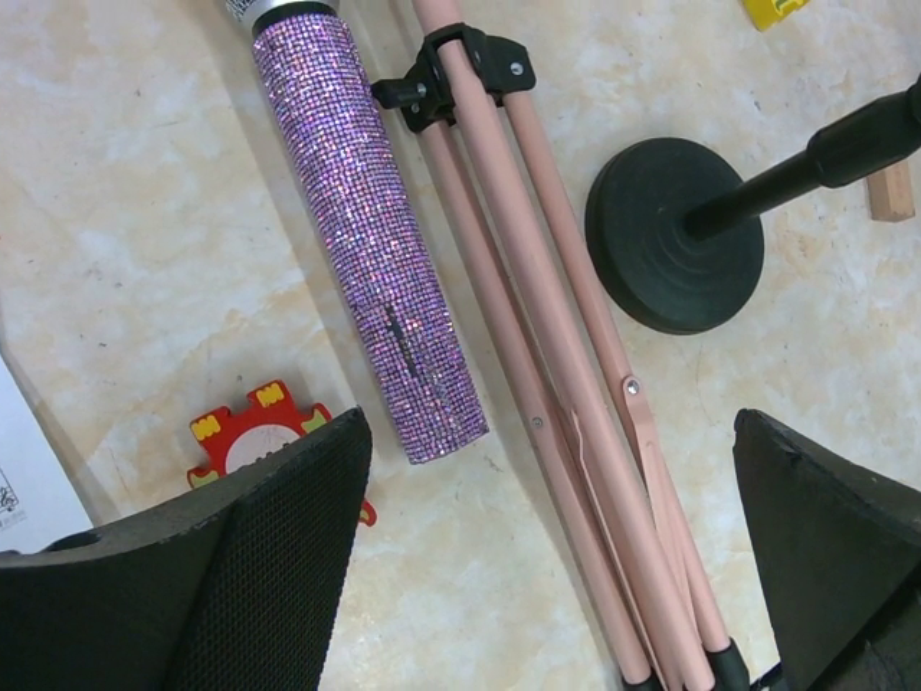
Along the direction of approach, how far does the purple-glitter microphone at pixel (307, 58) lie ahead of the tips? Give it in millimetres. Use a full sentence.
The along-axis distance from the fingertips to the purple-glitter microphone at pixel (307, 58) works out to 161mm.
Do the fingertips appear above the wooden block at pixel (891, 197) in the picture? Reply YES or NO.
NO.
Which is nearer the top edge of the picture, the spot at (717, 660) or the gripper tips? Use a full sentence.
The gripper tips are nearer the top of the picture than the spot at (717, 660).
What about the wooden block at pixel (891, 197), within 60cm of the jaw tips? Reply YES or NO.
YES
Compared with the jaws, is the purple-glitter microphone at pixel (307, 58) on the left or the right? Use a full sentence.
Relative to the end effector, the purple-glitter microphone at pixel (307, 58) falls on the left.
